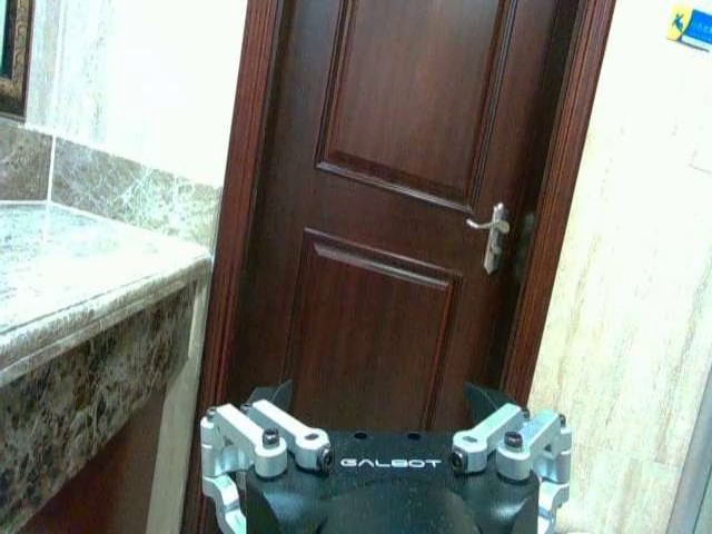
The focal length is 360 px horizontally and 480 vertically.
**Question:** How much further from the lens than the spot at 21,289 is the spot at 230,69? Answer in a sentence.
**Answer:** The depth of the spot at 230,69 minus the depth of the spot at 21,289 comes out to 16.1 inches.

**Question:** I need to know: is the spot at 216,108 nearer the camera than the spot at 482,203 is? Return a boolean.
**Answer:** True

**Question:** Checking: how far is the spot at 385,38 from the spot at 545,109? Answer in a sentence.
**Answer:** The segment joining the spot at 385,38 and the spot at 545,109 has a length of 16.9 inches.

